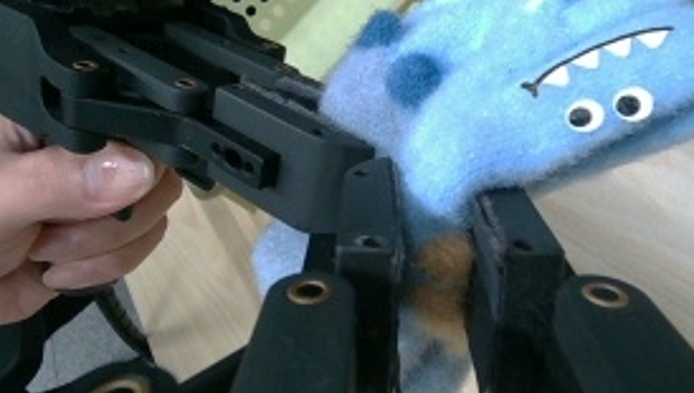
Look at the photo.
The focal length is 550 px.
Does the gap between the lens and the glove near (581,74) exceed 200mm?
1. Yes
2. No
2.

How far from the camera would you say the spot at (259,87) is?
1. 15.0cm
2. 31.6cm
1.

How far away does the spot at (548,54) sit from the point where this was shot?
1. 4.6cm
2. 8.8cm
2.

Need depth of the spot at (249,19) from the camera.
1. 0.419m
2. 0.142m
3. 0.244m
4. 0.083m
1.

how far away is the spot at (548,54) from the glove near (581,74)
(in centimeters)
0.7cm

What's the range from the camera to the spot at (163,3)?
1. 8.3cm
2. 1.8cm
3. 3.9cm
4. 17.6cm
4.

